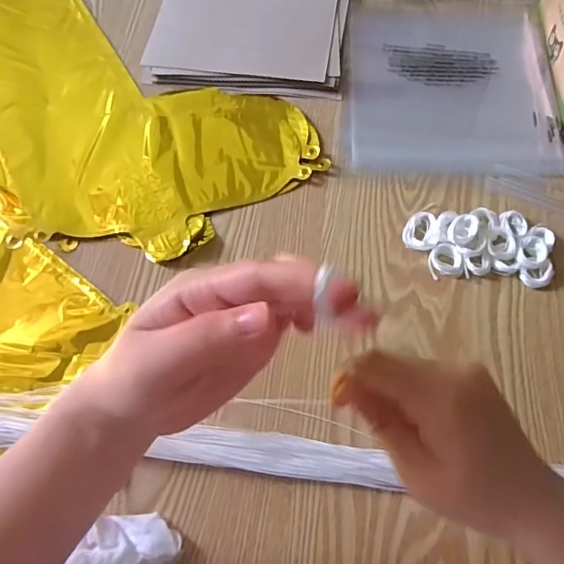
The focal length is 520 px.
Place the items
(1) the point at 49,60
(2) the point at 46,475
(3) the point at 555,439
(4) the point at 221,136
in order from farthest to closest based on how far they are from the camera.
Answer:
(1) the point at 49,60
(4) the point at 221,136
(3) the point at 555,439
(2) the point at 46,475

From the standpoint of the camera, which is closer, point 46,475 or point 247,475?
point 46,475

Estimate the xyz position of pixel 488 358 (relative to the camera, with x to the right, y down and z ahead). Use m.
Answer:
(0.163, 0.059, 0.405)

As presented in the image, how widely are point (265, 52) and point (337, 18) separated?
9.2 centimetres

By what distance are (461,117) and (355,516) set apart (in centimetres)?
37.6

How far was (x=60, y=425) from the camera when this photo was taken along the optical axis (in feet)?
0.830

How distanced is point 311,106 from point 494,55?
216 millimetres

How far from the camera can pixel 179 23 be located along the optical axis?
562 millimetres

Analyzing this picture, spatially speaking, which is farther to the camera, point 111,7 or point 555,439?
point 111,7

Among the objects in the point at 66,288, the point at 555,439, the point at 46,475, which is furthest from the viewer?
the point at 66,288

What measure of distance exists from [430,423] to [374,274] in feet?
0.723

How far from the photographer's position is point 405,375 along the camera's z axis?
237 mm

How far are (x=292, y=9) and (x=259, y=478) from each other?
0.485 m

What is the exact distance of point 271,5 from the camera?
57.0 cm

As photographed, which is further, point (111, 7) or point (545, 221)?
point (111, 7)

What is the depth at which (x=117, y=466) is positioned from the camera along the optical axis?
0.277 meters

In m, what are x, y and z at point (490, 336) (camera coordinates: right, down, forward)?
(0.168, 0.043, 0.412)

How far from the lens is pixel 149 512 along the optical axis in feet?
1.234

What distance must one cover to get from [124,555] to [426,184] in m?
0.371

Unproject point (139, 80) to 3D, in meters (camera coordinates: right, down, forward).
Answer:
(-0.148, -0.211, 0.536)

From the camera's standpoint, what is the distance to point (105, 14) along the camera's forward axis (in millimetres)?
588

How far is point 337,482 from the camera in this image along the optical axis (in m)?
0.374

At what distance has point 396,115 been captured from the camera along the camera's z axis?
50.6 centimetres
